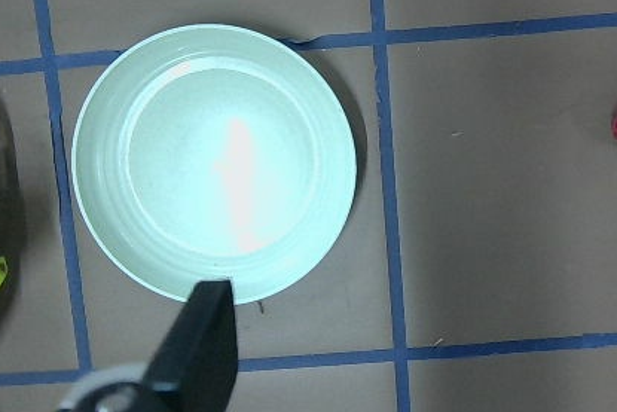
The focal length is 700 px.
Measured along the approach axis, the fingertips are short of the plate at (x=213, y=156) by 333 mm.
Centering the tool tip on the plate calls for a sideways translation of 148 mm left.
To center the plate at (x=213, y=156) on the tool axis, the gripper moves 148 mm left and 54 mm down.
